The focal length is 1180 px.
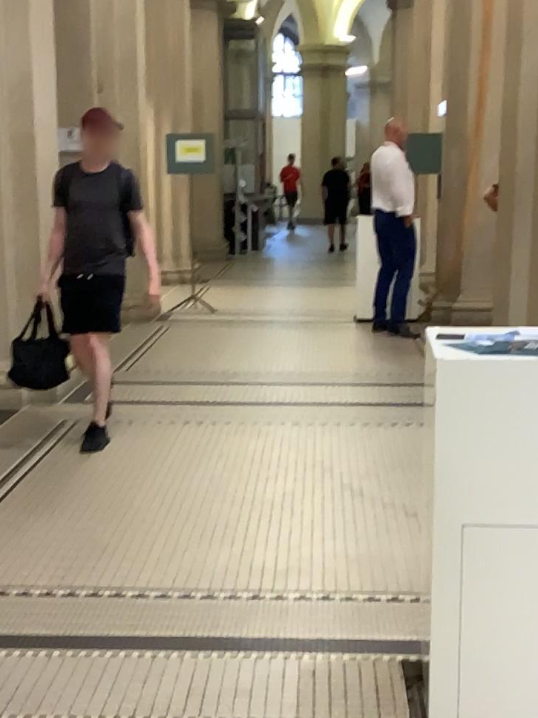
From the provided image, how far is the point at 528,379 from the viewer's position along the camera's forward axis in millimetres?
2835

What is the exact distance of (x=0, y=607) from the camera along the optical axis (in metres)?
4.00

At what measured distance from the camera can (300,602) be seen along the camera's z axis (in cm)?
404

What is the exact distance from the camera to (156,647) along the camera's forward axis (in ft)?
12.0

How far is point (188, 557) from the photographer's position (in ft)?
14.7

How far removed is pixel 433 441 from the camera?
9.48 ft

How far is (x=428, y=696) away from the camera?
3.02 m

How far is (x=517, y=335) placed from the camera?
9.89ft

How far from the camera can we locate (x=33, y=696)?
3.28 metres
